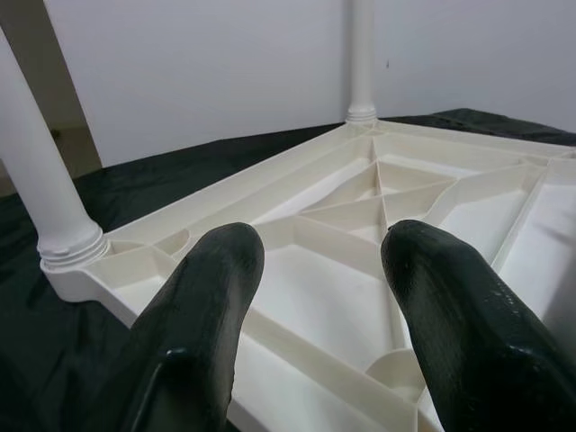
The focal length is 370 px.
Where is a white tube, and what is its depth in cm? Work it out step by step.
Pixel: (363, 110)
Endpoints: (351, 61), (373, 61)
Apparent span = 373 − 351 = 22 px
Real span ≈ 3.5 cm
Depth = focal length × real span ÷ apparent span = 370 × 3.5 ÷ 22 = 58.9 cm
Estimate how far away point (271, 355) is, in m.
0.198
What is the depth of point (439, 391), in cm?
7.2
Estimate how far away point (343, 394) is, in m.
0.168
